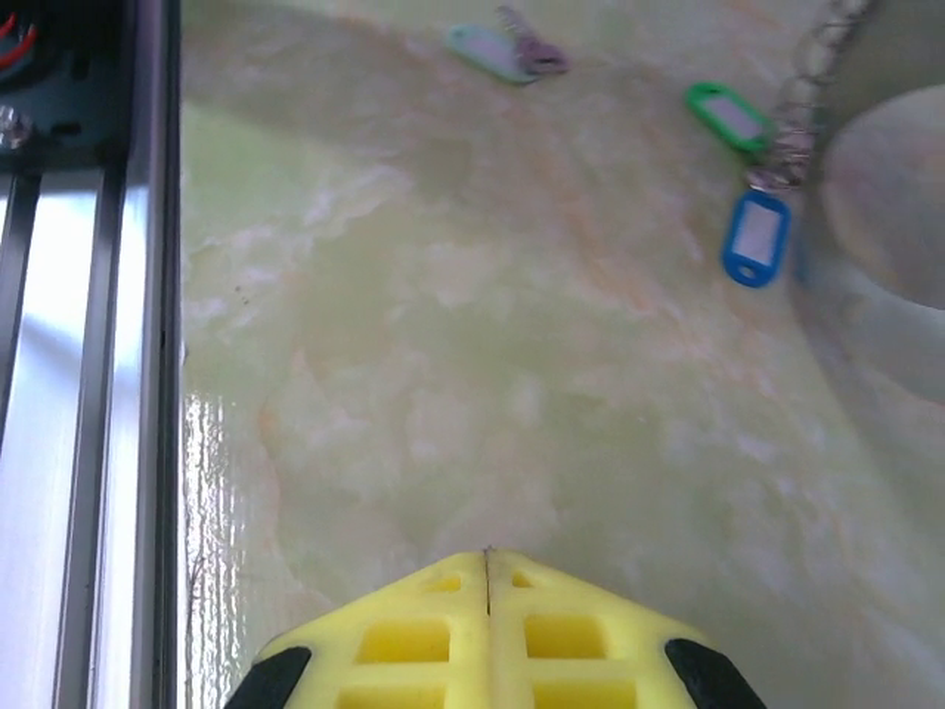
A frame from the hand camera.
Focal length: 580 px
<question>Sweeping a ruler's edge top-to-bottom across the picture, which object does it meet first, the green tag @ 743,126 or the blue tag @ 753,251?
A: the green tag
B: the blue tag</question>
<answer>A: the green tag</answer>
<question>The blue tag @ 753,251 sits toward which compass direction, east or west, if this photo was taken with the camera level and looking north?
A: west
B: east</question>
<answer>B: east</answer>
